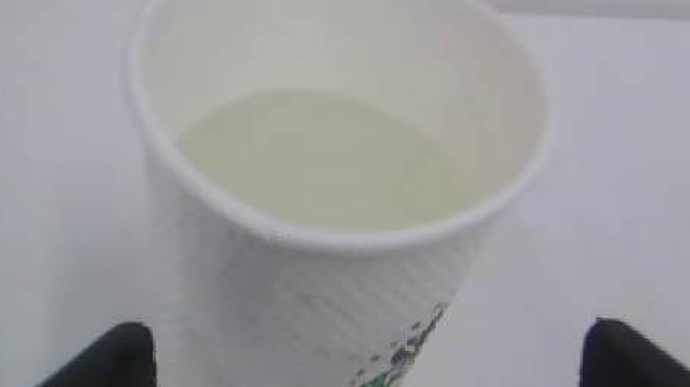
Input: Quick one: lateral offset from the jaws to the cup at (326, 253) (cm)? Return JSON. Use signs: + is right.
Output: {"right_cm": -0.6}
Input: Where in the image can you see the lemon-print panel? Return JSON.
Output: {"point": null}
